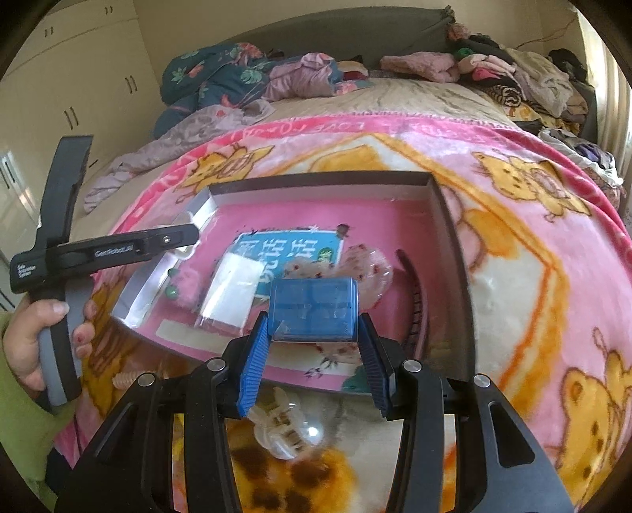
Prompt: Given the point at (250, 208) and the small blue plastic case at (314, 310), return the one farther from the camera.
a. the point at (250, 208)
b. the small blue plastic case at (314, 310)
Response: a

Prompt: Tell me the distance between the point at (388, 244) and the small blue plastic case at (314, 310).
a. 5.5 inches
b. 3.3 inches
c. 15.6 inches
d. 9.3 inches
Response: a

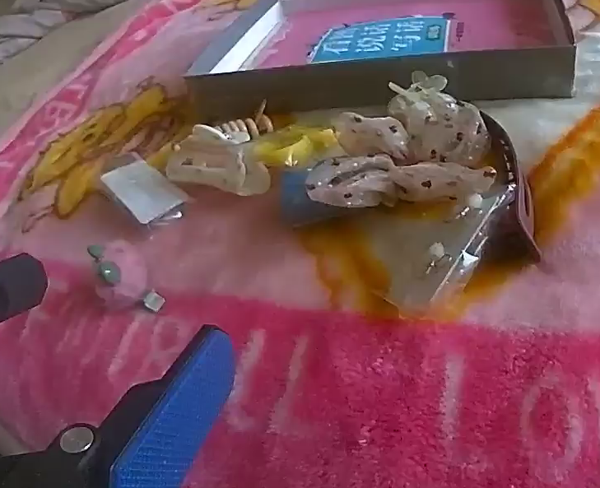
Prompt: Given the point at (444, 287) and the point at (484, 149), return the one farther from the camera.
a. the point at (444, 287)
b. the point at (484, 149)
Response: b

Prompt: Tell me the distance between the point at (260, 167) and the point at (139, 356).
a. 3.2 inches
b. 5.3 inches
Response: b

